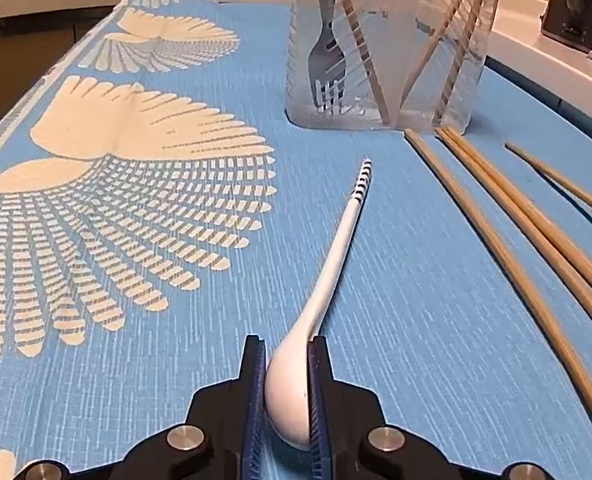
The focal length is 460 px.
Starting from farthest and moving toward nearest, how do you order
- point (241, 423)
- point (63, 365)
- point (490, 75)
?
point (490, 75) → point (63, 365) → point (241, 423)

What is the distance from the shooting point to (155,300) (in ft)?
0.537

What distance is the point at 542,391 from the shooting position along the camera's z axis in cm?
14.2

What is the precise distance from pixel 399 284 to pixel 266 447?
9.2 cm

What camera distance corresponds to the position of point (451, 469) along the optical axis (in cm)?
6.7

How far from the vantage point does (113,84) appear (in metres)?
0.328

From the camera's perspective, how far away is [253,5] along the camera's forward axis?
2.184 feet

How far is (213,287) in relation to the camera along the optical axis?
17.4 centimetres

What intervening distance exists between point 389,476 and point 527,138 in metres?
0.356

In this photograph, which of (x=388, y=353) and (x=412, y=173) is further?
(x=412, y=173)

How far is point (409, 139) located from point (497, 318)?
0.551 ft

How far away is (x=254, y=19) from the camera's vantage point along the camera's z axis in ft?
1.918

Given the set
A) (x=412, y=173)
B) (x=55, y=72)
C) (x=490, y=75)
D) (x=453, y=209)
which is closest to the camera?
(x=453, y=209)

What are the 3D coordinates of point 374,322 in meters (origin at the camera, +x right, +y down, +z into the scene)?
(0.029, 0.031, 0.168)

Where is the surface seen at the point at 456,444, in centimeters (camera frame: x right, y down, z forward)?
(4.9, 6.3, 12.5)

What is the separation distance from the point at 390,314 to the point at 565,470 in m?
0.088

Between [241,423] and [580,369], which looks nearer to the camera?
[241,423]

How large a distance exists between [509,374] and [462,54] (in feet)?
0.793

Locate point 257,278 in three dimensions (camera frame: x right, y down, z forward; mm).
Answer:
(-15, 15, 181)

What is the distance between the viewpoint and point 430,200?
244 mm

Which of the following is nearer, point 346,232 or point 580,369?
point 580,369

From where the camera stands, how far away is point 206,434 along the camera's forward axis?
0.259 feet

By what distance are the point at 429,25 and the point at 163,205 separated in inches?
8.42
